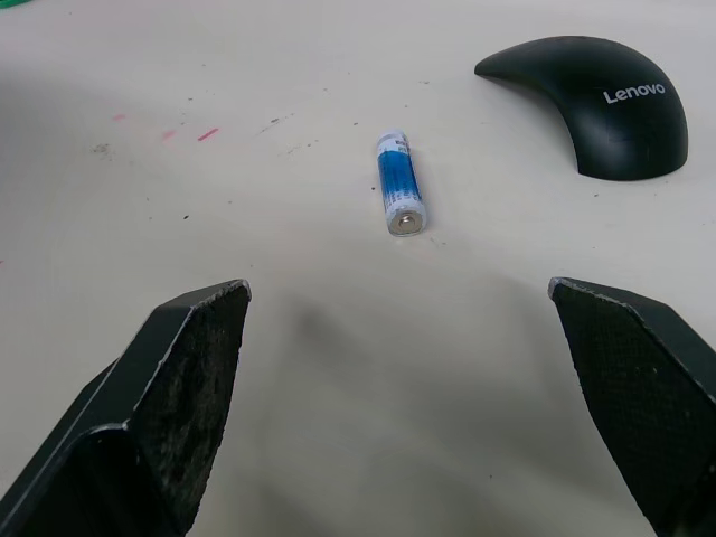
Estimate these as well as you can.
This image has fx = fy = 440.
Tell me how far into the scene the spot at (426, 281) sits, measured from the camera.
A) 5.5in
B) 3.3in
A
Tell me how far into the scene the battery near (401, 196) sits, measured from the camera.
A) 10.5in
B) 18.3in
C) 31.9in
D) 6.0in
D
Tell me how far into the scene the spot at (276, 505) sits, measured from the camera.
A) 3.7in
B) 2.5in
A
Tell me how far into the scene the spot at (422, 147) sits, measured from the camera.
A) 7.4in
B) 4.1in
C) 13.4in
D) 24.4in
A
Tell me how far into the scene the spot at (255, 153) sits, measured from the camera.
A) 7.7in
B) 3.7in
A
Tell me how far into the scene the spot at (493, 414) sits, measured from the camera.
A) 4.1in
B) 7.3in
A
